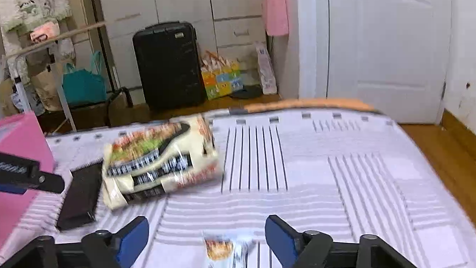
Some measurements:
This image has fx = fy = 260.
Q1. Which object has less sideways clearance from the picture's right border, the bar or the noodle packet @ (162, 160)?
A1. The noodle packet.

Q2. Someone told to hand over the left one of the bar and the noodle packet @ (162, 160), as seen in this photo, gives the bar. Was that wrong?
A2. No.

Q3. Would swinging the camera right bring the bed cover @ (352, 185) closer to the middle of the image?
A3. Yes.

